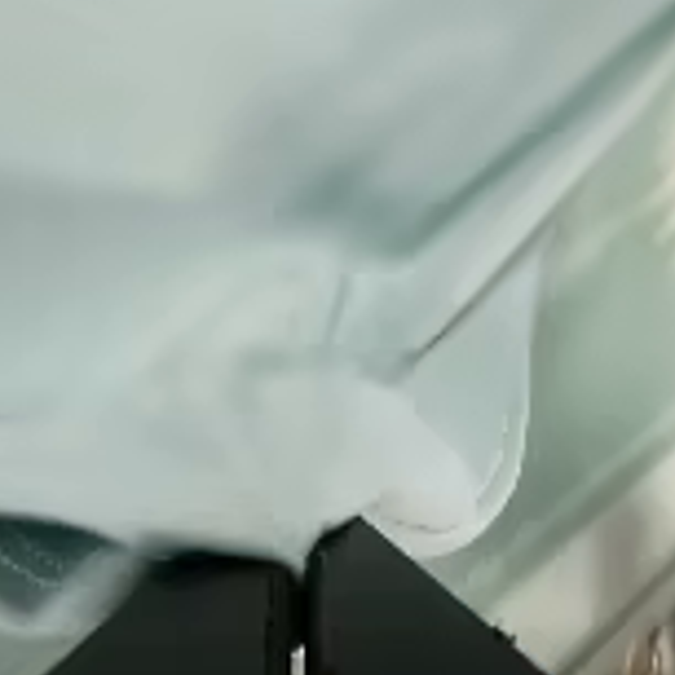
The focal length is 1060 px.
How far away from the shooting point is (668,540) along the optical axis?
0.608 m

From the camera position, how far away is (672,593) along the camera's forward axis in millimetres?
600

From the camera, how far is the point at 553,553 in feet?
1.763

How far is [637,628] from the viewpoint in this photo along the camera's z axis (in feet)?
1.890

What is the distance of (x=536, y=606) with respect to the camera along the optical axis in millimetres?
525

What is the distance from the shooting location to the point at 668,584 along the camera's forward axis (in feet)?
1.964

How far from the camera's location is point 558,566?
54.0cm

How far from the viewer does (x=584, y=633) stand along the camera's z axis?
0.550 metres
